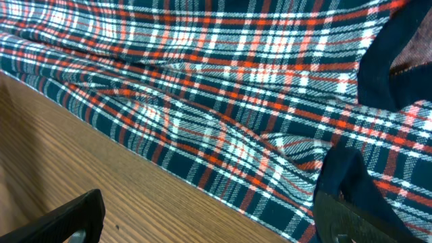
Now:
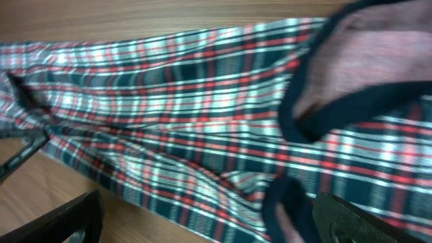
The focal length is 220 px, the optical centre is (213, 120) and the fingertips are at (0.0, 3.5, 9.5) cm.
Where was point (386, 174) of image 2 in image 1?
out of view
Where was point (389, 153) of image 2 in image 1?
out of view
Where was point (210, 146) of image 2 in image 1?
[247, 99]
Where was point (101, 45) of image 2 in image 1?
out of view
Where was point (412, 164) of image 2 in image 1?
out of view
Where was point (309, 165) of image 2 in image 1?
[374, 137]
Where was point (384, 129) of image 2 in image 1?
out of view
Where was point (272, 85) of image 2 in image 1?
[356, 30]
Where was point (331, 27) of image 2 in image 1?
out of view
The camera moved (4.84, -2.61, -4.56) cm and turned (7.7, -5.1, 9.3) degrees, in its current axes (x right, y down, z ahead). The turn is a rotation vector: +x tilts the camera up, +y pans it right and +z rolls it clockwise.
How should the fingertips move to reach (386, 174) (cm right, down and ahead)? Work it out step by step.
Match in image 1: out of view, so can't triangulate
Depth by eye: about 16.3 cm
Right of the camera: about 13.0 cm
Down from the camera: about 4.1 cm
Offset = (right, down, depth) - fingertips = (13.0, 4.1, 16.3) - (0.0, 3.5, 9.5) = (13.0, 0.6, 6.8) cm
Between the fingers? no
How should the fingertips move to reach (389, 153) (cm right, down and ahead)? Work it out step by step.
Match in image 1: out of view, so can't triangulate
Depth by eye: about 16.0 cm
Right of the camera: about 13.0 cm
Down from the camera: about 2.4 cm
Offset = (right, down, depth) - fingertips = (13.0, 2.4, 16.0) - (0.0, 3.5, 9.5) = (13.0, -1.1, 6.5) cm
Between the fingers? no
